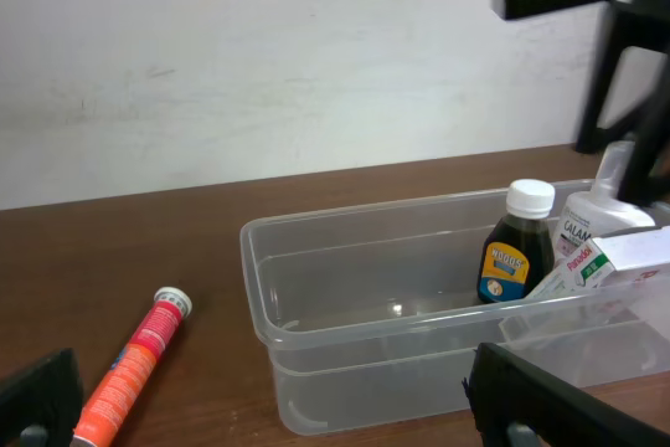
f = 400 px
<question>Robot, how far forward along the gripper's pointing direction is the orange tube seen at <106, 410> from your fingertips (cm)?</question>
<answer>10.9</answer>
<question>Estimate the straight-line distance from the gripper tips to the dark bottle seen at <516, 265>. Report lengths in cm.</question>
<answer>29.2</answer>
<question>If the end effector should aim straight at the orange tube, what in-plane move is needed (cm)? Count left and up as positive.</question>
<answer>11.2, -15.0</answer>
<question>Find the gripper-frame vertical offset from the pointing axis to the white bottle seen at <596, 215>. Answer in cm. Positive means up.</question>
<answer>-5.5</answer>
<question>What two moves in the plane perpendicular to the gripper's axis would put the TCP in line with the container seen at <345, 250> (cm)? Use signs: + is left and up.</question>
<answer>-5.5, -9.4</answer>
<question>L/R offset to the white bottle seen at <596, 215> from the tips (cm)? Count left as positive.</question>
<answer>-24.1</answer>
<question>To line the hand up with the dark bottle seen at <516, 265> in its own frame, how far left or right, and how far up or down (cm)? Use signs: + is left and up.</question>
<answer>-18.9, -9.6</answer>
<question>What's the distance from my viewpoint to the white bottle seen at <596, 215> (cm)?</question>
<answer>30.3</answer>
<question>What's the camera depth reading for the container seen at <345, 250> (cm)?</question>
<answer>33.6</answer>
